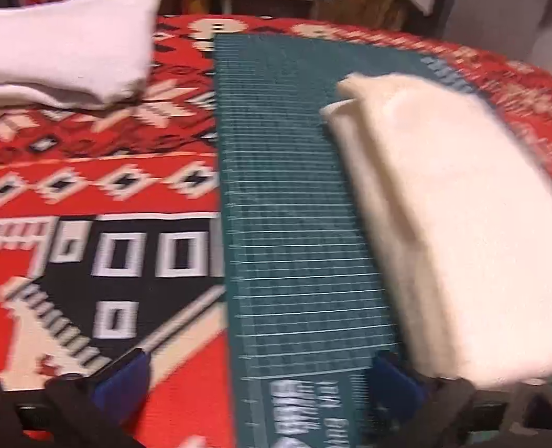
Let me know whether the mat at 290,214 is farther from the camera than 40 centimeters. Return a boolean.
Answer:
false
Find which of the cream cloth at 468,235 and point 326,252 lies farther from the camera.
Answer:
point 326,252
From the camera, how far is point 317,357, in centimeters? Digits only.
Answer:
16.9
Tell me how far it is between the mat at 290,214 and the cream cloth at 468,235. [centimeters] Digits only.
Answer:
10.2
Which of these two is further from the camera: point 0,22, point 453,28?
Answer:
point 453,28
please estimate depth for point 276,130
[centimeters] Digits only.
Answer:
28.7
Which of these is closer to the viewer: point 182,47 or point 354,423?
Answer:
point 354,423
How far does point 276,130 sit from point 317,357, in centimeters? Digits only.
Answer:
17.7
